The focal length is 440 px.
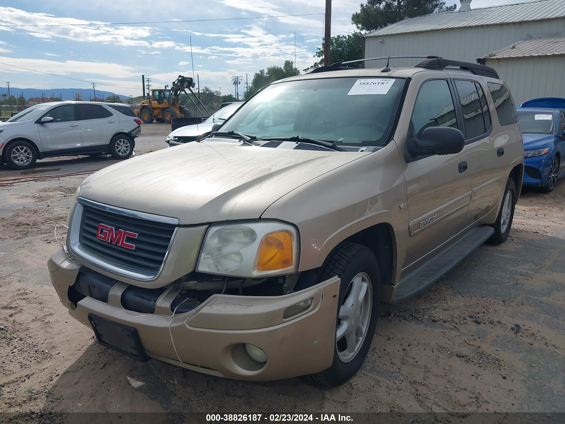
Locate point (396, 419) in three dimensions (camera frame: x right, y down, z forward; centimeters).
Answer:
(59, 108, 227)

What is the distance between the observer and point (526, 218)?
6578 millimetres

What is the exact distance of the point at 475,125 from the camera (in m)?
3.99

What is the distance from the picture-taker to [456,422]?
7.43ft

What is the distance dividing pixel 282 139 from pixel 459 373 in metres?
1.92

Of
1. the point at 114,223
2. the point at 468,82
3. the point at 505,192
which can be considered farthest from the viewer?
the point at 505,192

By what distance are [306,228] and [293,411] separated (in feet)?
3.35

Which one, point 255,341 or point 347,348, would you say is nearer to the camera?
point 255,341

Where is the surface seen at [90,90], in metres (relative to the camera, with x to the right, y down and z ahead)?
(-28.21, -17.87, 64.50)

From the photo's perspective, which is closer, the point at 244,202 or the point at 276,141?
the point at 244,202

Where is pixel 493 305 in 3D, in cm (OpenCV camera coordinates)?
(173, 77, 361)

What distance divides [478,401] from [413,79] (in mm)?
2184

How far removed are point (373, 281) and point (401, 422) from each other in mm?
763

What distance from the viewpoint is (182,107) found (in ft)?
105

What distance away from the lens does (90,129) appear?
41.2 feet

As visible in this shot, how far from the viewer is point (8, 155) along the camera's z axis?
36.7 ft

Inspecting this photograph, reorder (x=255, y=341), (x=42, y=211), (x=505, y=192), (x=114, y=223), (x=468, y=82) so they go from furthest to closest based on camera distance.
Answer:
1. (x=42, y=211)
2. (x=505, y=192)
3. (x=468, y=82)
4. (x=114, y=223)
5. (x=255, y=341)

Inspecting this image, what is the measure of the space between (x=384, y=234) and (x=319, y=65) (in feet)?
135

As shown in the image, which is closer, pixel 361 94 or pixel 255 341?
pixel 255 341

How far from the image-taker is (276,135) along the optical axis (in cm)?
328

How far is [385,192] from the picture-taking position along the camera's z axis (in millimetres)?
2602

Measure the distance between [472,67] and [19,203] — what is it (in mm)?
7039

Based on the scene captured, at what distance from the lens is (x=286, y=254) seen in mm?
2025
